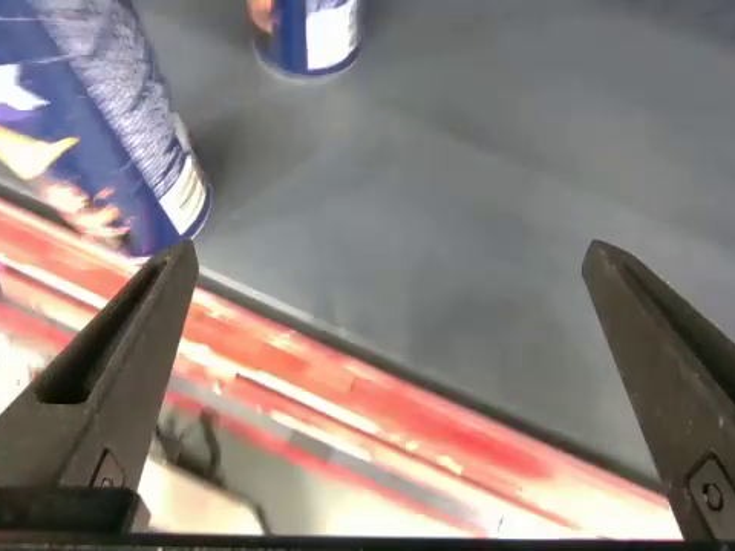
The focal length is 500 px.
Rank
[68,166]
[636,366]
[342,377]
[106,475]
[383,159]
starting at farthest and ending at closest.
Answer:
[383,159] > [342,377] > [68,166] > [636,366] > [106,475]

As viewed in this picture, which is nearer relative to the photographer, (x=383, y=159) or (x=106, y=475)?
(x=106, y=475)

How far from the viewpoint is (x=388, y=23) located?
0.35 m

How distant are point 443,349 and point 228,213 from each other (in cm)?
13.5

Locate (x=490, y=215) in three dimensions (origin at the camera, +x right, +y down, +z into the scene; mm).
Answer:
(71, -34, 291)

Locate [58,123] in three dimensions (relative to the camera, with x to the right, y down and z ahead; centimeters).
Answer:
(-9.5, -4.7, 15.2)

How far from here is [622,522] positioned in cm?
24.1

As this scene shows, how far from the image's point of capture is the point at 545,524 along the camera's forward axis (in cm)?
25.2

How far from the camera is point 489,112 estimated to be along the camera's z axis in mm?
322

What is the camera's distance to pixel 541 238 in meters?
0.29

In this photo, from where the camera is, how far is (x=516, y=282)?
0.28 metres

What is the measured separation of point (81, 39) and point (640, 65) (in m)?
0.35

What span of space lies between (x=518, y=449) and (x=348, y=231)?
0.14 metres

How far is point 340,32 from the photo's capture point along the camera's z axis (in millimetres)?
289

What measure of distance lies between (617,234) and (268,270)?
0.656ft

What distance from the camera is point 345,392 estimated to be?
24.8 cm

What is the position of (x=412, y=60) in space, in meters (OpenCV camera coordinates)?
(0.030, -0.141, 0.332)

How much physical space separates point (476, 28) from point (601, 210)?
15.4 cm

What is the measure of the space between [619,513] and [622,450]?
0.094 ft

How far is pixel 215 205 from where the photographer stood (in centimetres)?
27.3

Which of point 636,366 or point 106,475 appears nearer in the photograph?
point 106,475

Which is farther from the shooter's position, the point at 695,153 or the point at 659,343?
the point at 695,153

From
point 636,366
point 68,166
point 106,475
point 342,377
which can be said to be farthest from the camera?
point 342,377
